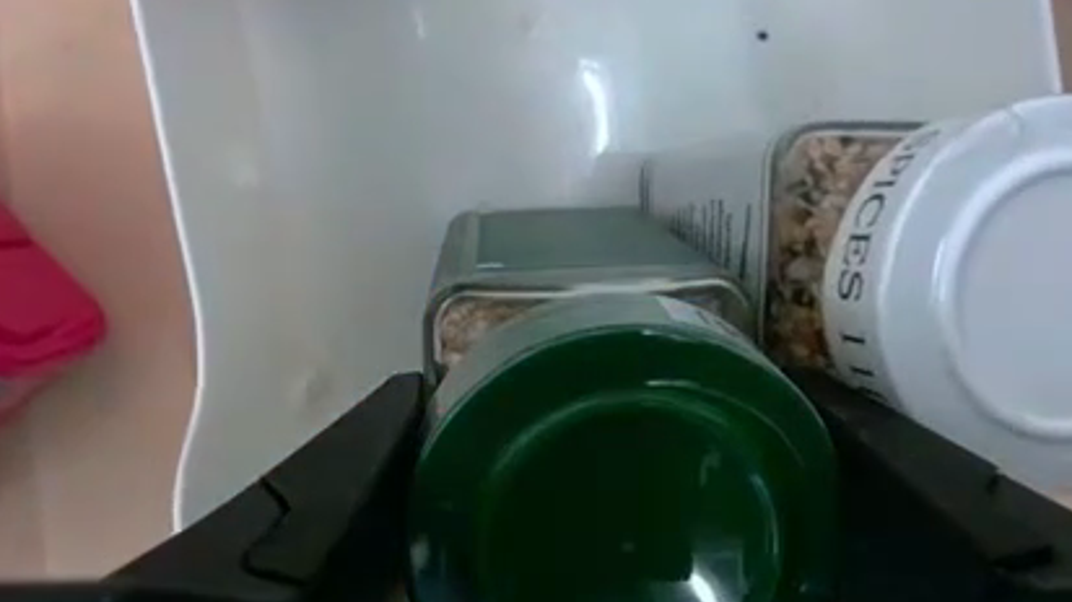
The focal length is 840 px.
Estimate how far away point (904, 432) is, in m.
0.086
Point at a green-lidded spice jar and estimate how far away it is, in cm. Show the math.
Pixel: (626, 486)
Edge pixels: (411, 504), (834, 504)
Size in the image = 834 - 411 = 423 px
Actual size ≈ 4.2 cm
Depth = focal length * actual size / size in the image = 840 * 4.2 / 423 = 8.3 cm
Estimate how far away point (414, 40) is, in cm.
19.1
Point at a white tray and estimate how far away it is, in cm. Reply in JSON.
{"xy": [419, 66], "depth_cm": 19.1}
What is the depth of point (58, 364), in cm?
17.0
